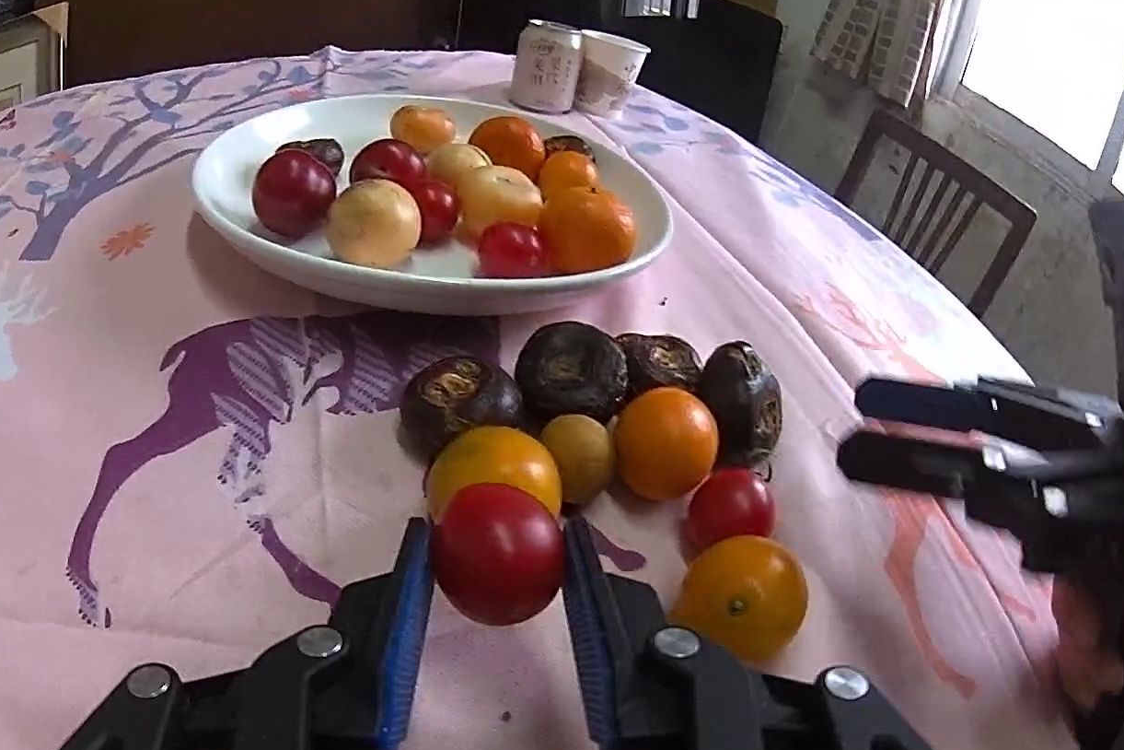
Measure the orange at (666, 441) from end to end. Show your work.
Real size ≈ 3.6 cm
Opposite edges: (666, 387), (666, 499)
Size in pixels = 499 − 387 = 112 px
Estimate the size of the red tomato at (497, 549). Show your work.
Real size ≈ 3.0 cm
Opposite edges: (497, 484), (497, 625)
Size in pixels = 625 − 484 = 141 px
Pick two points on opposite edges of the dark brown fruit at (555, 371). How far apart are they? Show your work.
Real size ≈ 3.9 cm
Opposite edges: (516, 371), (627, 373)
Size in pixels = √((627 − 516)² + (373 − 371)²) = 111 px
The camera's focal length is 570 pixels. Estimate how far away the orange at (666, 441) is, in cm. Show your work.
Depth = focal length × real size / size in pixels = 570 × 3.6 / 112 = 18.3 cm
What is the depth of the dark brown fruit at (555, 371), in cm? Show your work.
Depth = focal length × real size / size in pixels = 570 × 3.9 / 111 = 20.0 cm
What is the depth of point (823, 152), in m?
1.369
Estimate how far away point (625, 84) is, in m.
0.500
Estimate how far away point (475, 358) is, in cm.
19.4
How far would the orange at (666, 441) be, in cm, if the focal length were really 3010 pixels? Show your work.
Depth = focal length × real size / size in pixels = 3010 × 3.6 / 112 = 96.8 cm
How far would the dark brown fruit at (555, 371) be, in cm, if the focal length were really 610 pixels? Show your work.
Depth = focal length × real size / size in pixels = 610 × 3.9 / 111 = 21.4 cm
